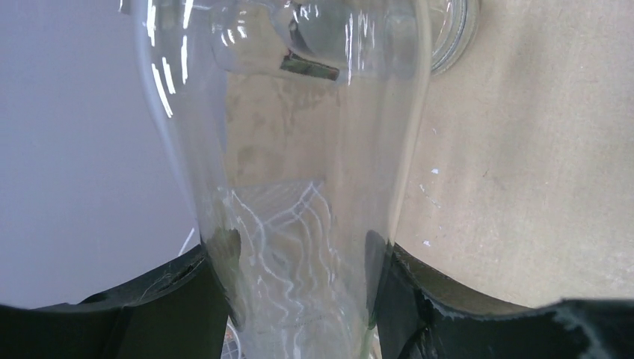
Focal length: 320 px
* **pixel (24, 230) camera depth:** 20 inches
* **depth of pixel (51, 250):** 21 inches
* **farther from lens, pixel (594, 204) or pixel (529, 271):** Pixel (529, 271)
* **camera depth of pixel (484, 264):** 11 inches
